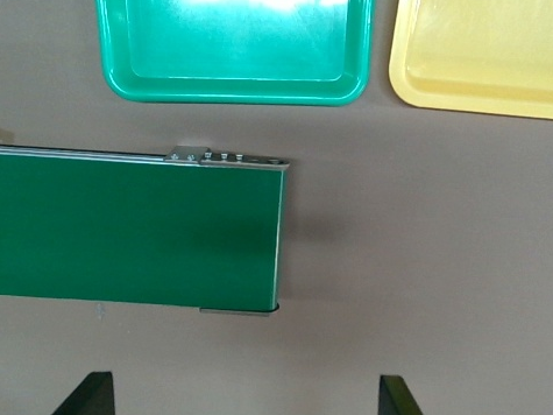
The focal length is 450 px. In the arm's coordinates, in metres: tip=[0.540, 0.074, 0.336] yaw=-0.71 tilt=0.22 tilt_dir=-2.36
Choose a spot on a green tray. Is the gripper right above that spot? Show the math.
Green tray: at (208, 21)
Spot straight below the gripper: (269, 190)
Error right in the picture ≈ -0.057 m
Error up in the picture ≈ 0.151 m
Picture right, in the arm's axes = (cos(yaw), sin(yaw)) = (cos(-0.71), sin(-0.71)) = (0.758, -0.652)
Picture up, in the arm's axes = (-sin(yaw), cos(yaw)) = (0.652, 0.758)
Move = error right × picture right + error up × picture up = -0.057 × (0.758, -0.652) + 0.151 × (0.652, 0.758) = (0.055, 0.152) m
New position = tip + move = (0.540, 0.074) + (0.055, 0.152) = (0.595, 0.226) m
Length of the move = √(0.055² + 0.152²) = 0.162 m
Lined up (within 0.02 m)? 0.162 ≥ 0.02, so no
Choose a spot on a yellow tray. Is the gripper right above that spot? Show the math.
Yellow tray: at (531, 28)
Spot straight below the gripper: (269, 190)
Error right in the picture ≈ 0.252 m
Error up in the picture ≈ 0.143 m
Picture right, in the arm's axes = (cos(yaw), sin(yaw)) = (cos(-0.71), sin(-0.71)) = (0.758, -0.652)
Picture up, in the arm's axes = (-sin(yaw), cos(yaw)) = (0.652, 0.758)
Move = error right × picture right + error up × picture up = 0.252 × (0.758, -0.652) + 0.143 × (0.652, 0.758) = (0.284, -0.056) m
New position = tip + move = (0.540, 0.074) + (0.284, -0.056) = (0.824, 0.018) m
Length of the move = √(0.284² + (-0.056)²) = 0.289 m
Lined up (within 0.02 m)? 0.289 ≥ 0.02, so no
